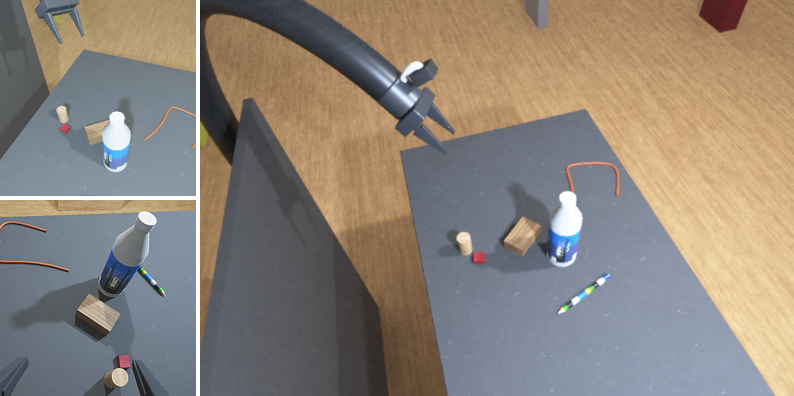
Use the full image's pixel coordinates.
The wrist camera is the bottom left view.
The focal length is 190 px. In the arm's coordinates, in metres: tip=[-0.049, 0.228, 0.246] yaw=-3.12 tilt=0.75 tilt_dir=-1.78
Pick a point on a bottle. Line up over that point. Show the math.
Bottle: at (126, 256)
Spot straight below the gripper: (60, 386)
Gap right in the image ≈ 0.083 m
Gap up in the image ≈ 0.201 m
Image right, in the arm's axes = (cos(yaw), sin(yaw)) = (cos(-3.12), sin(-3.12)) = (-1.000, -0.022)
Image up, in the arm's axes = (-sin(yaw), cos(yaw)) = (0.022, -1.000)
Move = gap right × image right + gap up × image up = 0.083 × (-1.000, -0.022) + 0.201 × (0.022, -1.000) = (-0.079, -0.203) m
New position = tip + move = (-0.049, 0.228) + (-0.079, -0.203) = (-0.128, 0.025) m
Length of the move = √((-0.079)² + (-0.203)²) = 0.218 m
Lined up before the move (within 0.02 m)? 0.218 ≥ 0.02, so no
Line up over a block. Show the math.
Block: at (123, 361)
Spot straight below the gripper: (60, 386)
Gap right in the image ≈ 0.117 m
Gap up in the image ≈ 0.049 m
Image right, in the arm's axes = (cos(yaw), sin(yaw)) = (cos(-3.12), sin(-3.12)) = (-1.000, -0.022)
Image up, in the arm's axes = (-sin(yaw), cos(yaw)) = (0.022, -1.000)
Move = gap right × image right + gap up × image up = 0.117 × (-1.000, -0.022) + 0.049 × (0.022, -1.000) = (-0.116, -0.052) m
New position = tip + move = (-0.049, 0.228) + (-0.116, -0.052) = (-0.165, 0.176) m
Length of the move = √((-0.116)² + (-0.052)²) = 0.127 m
Lined up before the move (within 0.02 m)? 0.127 ≥ 0.02, so no
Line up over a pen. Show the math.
Pen: at (151, 280)
Spot straight below the gripper: (60, 386)
Gap right in the image ≈ 0.203 m
Gap up in the image ≈ 0.258 m
Image right, in the arm's axes = (cos(yaw), sin(yaw)) = (cos(-3.12), sin(-3.12)) = (-1.000, -0.022)
Image up, in the arm's axes = (-sin(yaw), cos(yaw)) = (0.022, -1.000)
Move = gap right × image right + gap up × image up = 0.203 × (-1.000, -0.022) + 0.258 × (0.022, -1.000) = (-0.197, -0.262) m
New position = tip + move = (-0.049, 0.228) + (-0.197, -0.262) = (-0.246, -0.034) m
Length of the move = √((-0.197)² + (-0.262)²) = 0.328 m
Lined up before the move (within 0.02 m)? 0.328 ≥ 0.02, so no
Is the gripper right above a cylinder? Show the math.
Cylinder: at (116, 378)
Spot straight below the gripper: (60, 386)
Gap right in the image ≈ 0.088 m
Gap up in the image ≈ 0.014 m
Image right, in the arm's axes = (cos(yaw), sin(yaw)) = (cos(-3.12), sin(-3.12)) = (-1.000, -0.022)
Image up, in the arm's axes = (-sin(yaw), cos(yaw)) = (0.022, -1.000)
Move = gap right × image right + gap up × image up = 0.088 × (-1.000, -0.022) + 0.014 × (0.022, -1.000) = (-0.088, -0.016) m
New position = tip + move = (-0.049, 0.228) + (-0.088, -0.016) = (-0.137, 0.212) m
Length of the move = √((-0.088)² + (-0.016)²) = 0.089 m
Lined up (within 0.02 m)? 0.089 ≥ 0.02, so no
